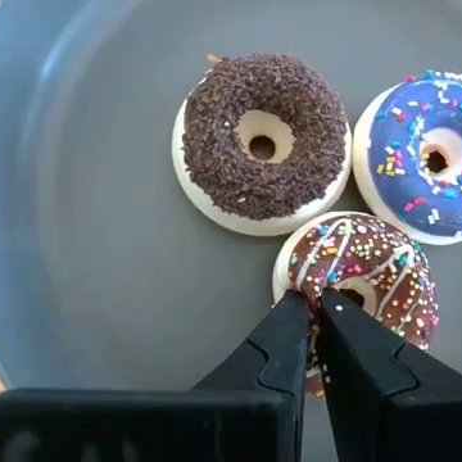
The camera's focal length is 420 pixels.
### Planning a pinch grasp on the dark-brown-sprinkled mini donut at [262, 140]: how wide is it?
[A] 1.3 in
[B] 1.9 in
B

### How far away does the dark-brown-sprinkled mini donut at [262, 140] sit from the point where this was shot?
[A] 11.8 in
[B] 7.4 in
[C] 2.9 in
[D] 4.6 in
D

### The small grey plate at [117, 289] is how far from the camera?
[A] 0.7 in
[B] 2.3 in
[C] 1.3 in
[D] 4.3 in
D

